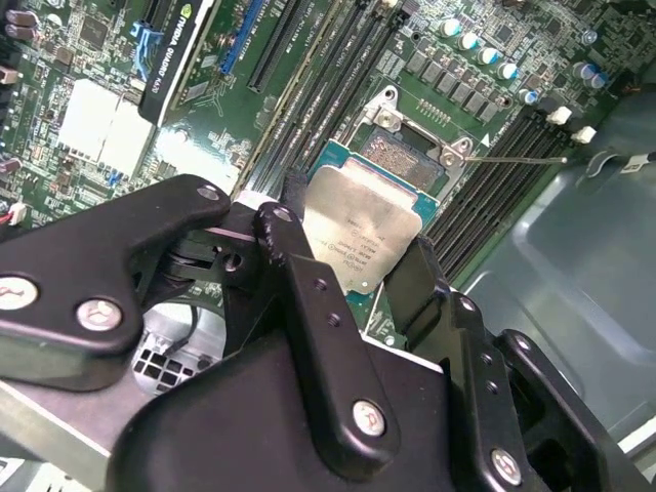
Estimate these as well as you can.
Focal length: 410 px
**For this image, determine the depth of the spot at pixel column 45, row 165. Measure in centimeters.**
Approx. 25 centimeters.

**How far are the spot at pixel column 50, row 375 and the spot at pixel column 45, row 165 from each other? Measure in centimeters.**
Approx. 24 centimeters.

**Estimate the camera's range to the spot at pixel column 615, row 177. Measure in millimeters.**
Approx. 223 millimeters.

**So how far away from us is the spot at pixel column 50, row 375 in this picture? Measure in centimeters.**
Approx. 5 centimeters.

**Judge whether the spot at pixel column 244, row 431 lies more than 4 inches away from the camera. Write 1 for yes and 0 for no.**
0

